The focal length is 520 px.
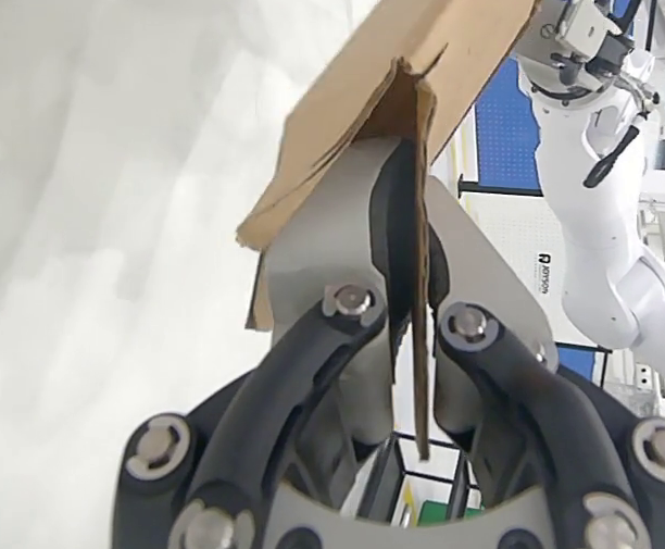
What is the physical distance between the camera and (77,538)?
0.257 meters

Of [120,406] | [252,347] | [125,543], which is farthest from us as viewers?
[252,347]

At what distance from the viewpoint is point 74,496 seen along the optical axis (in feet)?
0.827

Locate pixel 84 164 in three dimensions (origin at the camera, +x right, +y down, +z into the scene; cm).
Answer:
(-10.0, -4.5, 22.1)

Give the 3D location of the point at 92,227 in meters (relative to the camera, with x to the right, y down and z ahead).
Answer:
(-0.099, -0.020, 0.232)

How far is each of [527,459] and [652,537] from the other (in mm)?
18

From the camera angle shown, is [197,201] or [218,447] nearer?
[218,447]

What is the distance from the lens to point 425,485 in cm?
305.4

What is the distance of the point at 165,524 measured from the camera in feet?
0.240

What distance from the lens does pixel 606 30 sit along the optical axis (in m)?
0.245

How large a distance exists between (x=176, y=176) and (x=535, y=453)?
0.240 m

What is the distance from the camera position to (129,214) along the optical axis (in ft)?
0.821

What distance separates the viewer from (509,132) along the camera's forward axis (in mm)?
3043

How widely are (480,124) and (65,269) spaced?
10.561 ft

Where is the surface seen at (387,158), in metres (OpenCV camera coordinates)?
(0.012, -0.026, 0.114)

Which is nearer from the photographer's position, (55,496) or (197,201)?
(55,496)

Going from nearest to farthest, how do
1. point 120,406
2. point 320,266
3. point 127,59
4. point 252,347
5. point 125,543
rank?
point 125,543, point 320,266, point 127,59, point 120,406, point 252,347

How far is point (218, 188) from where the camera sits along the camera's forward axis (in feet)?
1.005

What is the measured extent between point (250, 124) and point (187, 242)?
85mm

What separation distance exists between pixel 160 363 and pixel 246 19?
0.644ft

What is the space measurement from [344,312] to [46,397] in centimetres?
18.4

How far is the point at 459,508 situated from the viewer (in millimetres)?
2354
